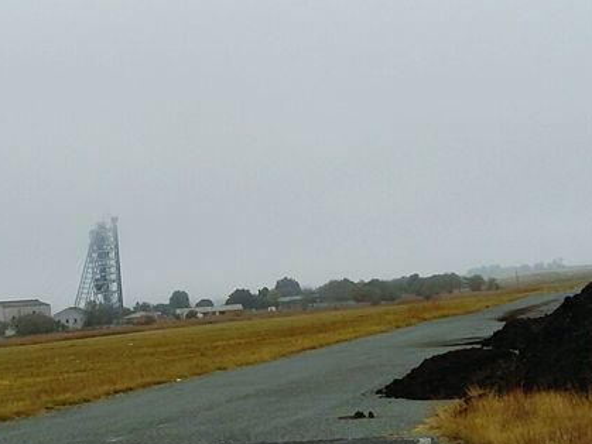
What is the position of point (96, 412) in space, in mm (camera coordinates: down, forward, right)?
(3934, 20475, -4138)

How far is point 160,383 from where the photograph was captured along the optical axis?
2855 cm

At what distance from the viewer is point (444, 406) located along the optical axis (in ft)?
53.7

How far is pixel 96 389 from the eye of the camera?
26.8 metres

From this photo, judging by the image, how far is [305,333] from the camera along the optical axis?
2496 inches

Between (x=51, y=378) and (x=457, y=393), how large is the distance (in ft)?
75.2

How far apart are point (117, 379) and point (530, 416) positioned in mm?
20207

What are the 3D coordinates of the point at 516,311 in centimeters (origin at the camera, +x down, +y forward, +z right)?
(538, 6128, 1299)

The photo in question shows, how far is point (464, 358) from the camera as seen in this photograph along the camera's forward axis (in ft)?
66.1

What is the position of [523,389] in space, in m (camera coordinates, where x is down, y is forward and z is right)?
(2.51, 15.37, 3.36)

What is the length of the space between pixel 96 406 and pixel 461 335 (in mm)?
21318

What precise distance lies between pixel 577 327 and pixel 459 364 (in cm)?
248

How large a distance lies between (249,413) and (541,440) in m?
7.53

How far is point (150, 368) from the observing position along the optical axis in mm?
36500

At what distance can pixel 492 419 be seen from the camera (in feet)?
40.2

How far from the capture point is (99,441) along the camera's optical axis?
48.0ft

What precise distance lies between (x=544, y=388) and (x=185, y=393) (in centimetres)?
1019

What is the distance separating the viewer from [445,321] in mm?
59459
